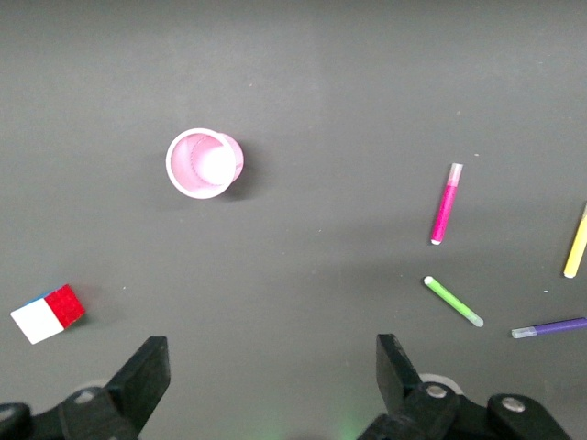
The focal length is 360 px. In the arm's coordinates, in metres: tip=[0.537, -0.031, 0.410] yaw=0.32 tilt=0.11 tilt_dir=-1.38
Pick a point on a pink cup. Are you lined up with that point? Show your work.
Pink cup: at (205, 162)
Going straight down, the gripper lands at: (293, 212)
Gap right in the image ≈ -0.133 m
Gap up in the image ≈ 0.082 m
Image right, in the arm's axes = (cos(yaw), sin(yaw)) = (cos(0.32), sin(0.32)) = (0.949, 0.315)
Image up, in the arm's axes = (-sin(yaw), cos(yaw)) = (-0.315, 0.949)
Move = gap right · image right + gap up · image up = -0.133 · (0.949, 0.315) + 0.082 · (-0.315, 0.949) = (-0.152, 0.036) m
New position = tip + move = (0.537, -0.031) + (-0.152, 0.036) = (0.385, 0.005) m
Length of the move = √((-0.152)² + 0.036²) = 0.156 m
Lined up (within 0.02 m)? 0.156 ≥ 0.02, so no
